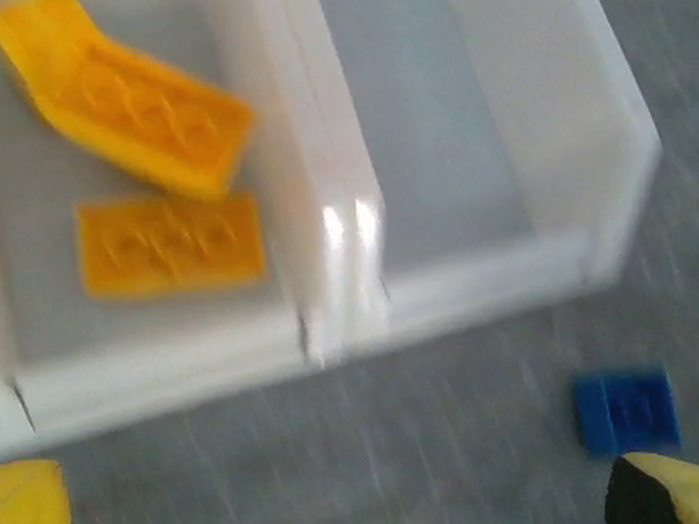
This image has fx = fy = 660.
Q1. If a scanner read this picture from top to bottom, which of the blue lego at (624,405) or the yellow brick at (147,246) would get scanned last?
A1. the blue lego

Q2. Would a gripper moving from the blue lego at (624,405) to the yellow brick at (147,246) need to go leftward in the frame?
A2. yes

